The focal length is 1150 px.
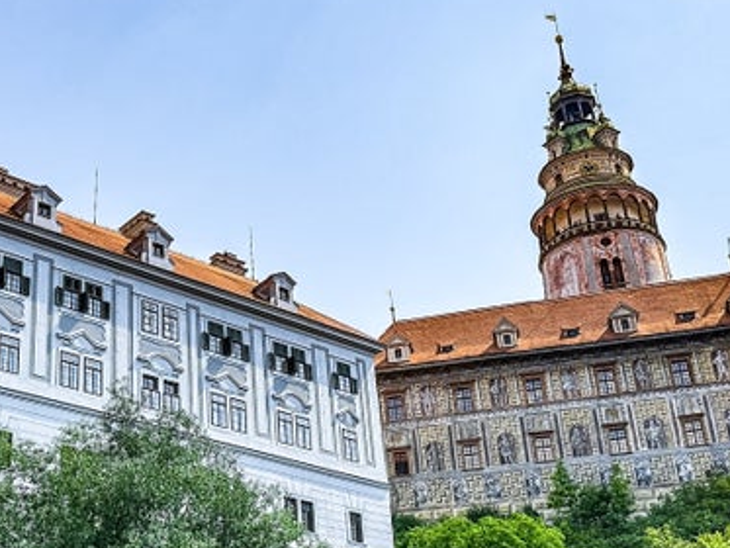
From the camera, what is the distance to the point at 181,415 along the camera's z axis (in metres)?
21.8

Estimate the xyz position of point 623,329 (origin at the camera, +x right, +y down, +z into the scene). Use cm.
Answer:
(1345, 303, 6335)

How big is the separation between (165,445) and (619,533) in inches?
1490

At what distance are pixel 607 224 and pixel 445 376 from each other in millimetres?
17890

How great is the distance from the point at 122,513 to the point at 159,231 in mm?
21235

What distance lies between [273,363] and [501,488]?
23.8m

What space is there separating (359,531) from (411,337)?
92.5ft

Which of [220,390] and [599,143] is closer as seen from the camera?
[220,390]

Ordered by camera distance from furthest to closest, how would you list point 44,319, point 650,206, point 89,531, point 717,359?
point 650,206
point 717,359
point 44,319
point 89,531

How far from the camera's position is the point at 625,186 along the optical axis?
75899mm

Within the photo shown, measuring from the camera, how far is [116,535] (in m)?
18.9

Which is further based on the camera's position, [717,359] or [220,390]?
[717,359]

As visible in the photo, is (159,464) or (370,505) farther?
(370,505)

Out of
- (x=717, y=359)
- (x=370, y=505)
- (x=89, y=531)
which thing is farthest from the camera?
(x=717, y=359)

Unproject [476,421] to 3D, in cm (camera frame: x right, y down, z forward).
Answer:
(582, 790, 6223)

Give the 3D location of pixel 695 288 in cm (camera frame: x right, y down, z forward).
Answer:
(1808, 92, 6721)

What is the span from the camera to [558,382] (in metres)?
62.6

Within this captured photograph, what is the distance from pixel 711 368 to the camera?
201 feet

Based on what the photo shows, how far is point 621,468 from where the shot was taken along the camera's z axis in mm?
59464

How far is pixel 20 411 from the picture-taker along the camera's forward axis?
105 feet

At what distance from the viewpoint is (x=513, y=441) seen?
61382 mm

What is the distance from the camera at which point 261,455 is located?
124 feet

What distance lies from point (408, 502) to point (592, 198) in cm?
2533
